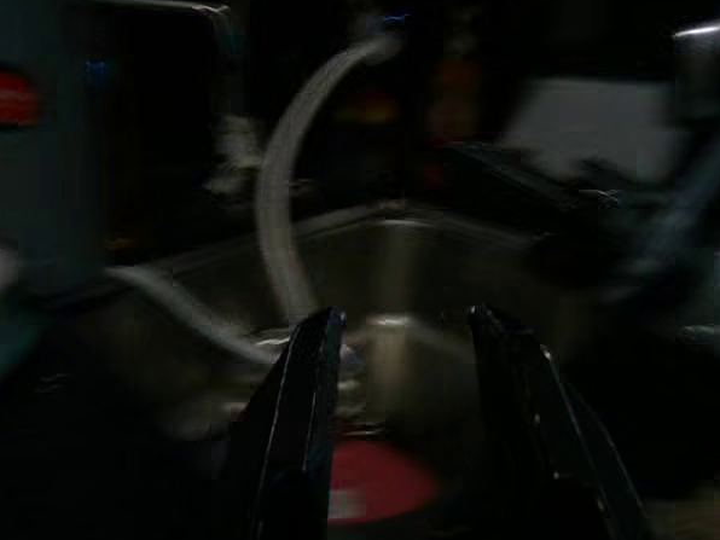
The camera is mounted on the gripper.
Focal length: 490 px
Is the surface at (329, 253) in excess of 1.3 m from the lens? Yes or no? No.
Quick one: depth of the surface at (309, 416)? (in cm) 7.3 cm or so.
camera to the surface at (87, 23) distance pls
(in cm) Approximately 37.0 cm.
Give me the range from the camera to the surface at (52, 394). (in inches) About 11.9 in.
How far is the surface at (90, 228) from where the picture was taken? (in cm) Close to 42.4 cm.
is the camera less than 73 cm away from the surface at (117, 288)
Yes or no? Yes.
